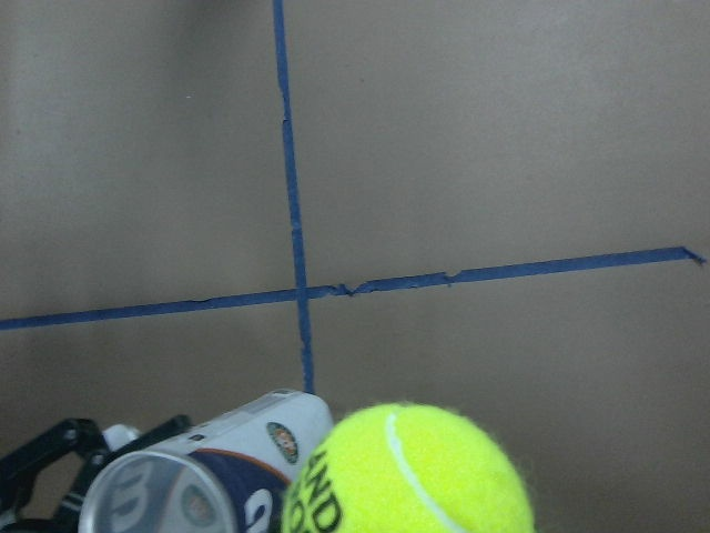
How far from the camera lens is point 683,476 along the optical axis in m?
0.370

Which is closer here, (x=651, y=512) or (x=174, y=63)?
(x=651, y=512)

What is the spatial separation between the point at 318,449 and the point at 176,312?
340mm

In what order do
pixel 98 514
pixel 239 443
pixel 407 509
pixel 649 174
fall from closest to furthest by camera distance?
pixel 407 509, pixel 98 514, pixel 239 443, pixel 649 174

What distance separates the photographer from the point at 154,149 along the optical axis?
19.66 inches

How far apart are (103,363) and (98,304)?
0.185ft

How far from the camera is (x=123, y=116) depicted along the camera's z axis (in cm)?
51.1

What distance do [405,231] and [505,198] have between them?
0.086 metres

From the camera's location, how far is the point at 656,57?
411 millimetres

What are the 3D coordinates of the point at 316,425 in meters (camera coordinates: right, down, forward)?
(-0.029, 0.116, 0.370)

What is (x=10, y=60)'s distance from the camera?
55.1 cm

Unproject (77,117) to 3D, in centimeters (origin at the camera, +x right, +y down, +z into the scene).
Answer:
(-28.6, -15.1, 52.4)

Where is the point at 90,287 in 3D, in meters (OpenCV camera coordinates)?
(-0.257, 0.021, 0.496)

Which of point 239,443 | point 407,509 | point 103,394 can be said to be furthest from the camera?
point 103,394

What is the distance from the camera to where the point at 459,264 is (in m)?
0.424

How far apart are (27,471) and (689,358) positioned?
0.429 metres

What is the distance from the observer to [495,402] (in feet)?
1.328

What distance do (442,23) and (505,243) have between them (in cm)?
20.4

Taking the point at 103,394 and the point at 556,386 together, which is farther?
the point at 103,394

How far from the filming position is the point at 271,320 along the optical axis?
0.453m

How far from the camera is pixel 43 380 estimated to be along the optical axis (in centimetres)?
49.4

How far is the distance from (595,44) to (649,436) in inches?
12.30

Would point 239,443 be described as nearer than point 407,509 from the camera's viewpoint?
No
